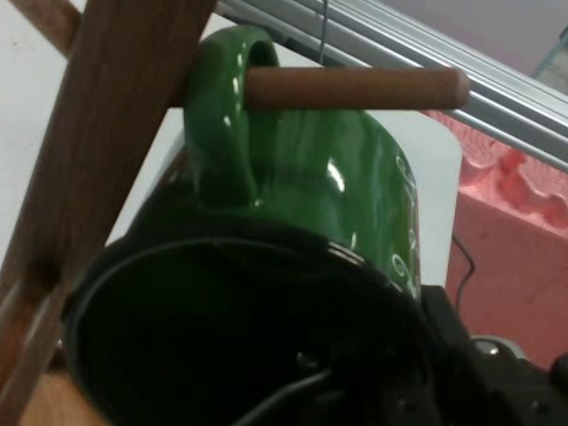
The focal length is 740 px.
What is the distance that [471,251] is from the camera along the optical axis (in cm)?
105.9

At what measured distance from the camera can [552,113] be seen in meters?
0.830

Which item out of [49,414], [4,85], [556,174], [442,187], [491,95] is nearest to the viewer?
[49,414]

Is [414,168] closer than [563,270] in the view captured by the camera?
Yes

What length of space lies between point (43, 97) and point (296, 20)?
0.387 metres

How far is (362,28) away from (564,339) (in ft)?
2.016

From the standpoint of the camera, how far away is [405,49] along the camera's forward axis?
32.46 inches

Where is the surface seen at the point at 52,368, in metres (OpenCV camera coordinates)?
(-0.117, 0.079, 0.383)

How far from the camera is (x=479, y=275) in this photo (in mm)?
1088

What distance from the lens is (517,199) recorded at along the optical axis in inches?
39.34

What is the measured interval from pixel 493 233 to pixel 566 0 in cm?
31.8

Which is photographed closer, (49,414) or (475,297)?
(49,414)

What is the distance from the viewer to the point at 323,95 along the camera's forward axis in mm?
146

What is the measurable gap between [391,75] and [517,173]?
89.9 centimetres

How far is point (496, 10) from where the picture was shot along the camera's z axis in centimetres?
95.5

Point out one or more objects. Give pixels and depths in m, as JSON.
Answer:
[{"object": "peg", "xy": [355, 87], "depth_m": 0.147}]

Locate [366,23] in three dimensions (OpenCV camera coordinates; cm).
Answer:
(9.1, -21.1, 81.9)

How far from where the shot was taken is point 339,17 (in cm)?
82.1
